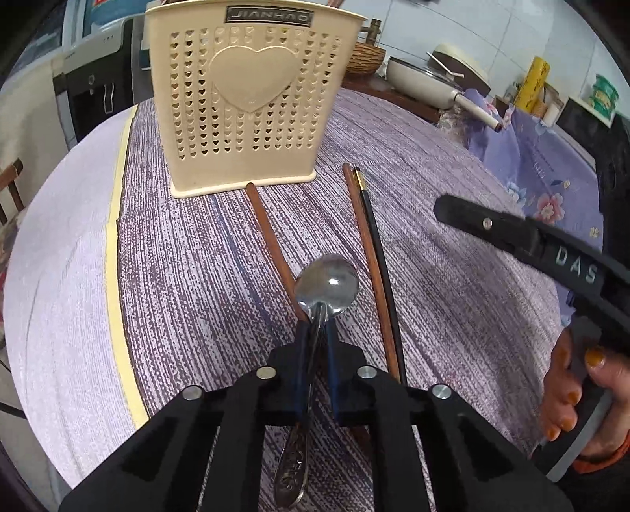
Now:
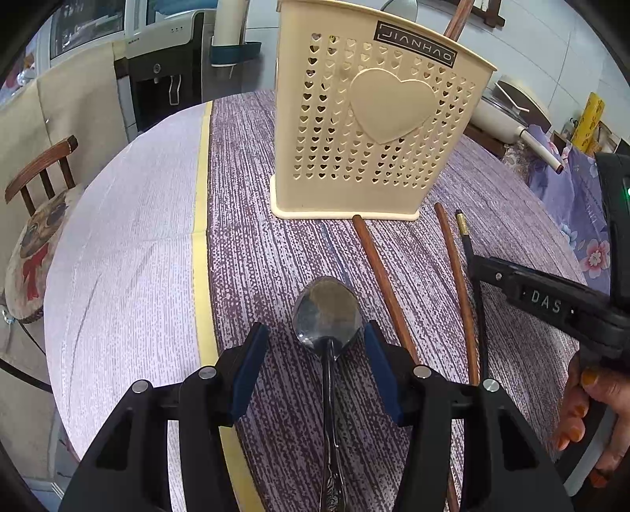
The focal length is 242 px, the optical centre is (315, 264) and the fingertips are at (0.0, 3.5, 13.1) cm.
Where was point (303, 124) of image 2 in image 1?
[177, 110]
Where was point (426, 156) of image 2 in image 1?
[303, 115]
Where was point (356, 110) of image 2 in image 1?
[219, 87]
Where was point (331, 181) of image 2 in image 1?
[214, 156]
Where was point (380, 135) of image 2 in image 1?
[247, 104]
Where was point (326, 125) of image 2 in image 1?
[196, 107]
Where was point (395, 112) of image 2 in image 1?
[258, 80]
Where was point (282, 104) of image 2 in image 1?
[158, 98]
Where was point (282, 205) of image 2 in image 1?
[179, 186]
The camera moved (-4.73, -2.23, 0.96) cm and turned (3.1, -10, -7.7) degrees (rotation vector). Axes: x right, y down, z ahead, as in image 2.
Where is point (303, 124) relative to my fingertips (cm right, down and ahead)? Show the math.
In image 1: (177, 110)
Lens distortion: too large to triangulate
Depth ≈ 12.1 cm
Right of the camera ≈ -0.7 cm
Down from the camera ≈ -8.0 cm
Offset = (right, down, depth) - fingertips = (-0.7, -8.0, 12.1) - (0.0, 3.5, 13.1) = (-0.7, -11.5, -1.0) cm
Between the fingers? no
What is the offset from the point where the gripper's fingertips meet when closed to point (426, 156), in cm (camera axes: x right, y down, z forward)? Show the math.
In image 1: (303, 115)
Lens distortion: too large to triangulate
Depth ≈ 15.0 cm
Right of the camera ≈ 8.0 cm
Down from the camera ≈ -7.9 cm
Offset = (right, down, depth) - fingertips = (8.0, -7.9, 15.0) - (0.0, 3.5, 13.1) = (8.0, -11.4, 1.9) cm
Between the fingers? no
